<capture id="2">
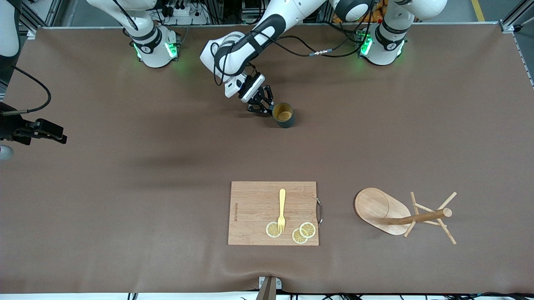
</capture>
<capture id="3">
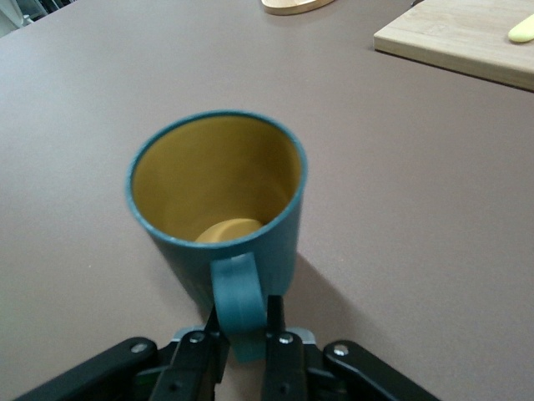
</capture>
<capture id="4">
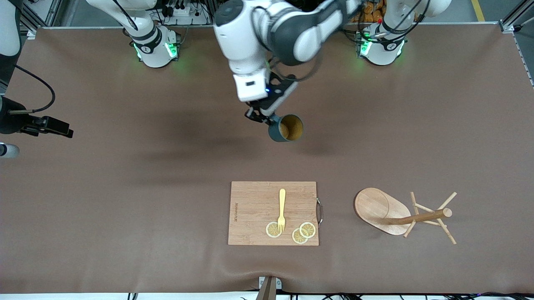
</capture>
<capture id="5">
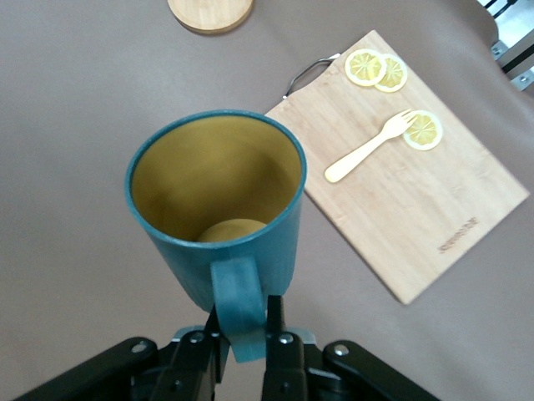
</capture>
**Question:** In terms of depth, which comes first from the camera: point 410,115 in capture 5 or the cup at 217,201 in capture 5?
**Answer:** cup at 217,201 in capture 5

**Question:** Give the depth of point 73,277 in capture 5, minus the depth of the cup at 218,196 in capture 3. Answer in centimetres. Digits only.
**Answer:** 24.0

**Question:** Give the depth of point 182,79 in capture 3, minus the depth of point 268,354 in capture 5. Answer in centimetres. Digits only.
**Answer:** 33.1

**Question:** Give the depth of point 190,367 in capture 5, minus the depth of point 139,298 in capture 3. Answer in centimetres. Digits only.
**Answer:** -13.7

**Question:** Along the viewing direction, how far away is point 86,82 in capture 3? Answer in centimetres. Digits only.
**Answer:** 52.0

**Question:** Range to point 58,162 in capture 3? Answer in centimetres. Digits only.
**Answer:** 38.2

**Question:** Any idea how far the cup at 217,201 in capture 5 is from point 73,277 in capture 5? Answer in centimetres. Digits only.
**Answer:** 36.1

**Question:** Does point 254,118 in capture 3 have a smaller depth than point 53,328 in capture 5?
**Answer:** Yes

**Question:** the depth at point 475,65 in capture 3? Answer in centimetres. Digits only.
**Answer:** 28.9

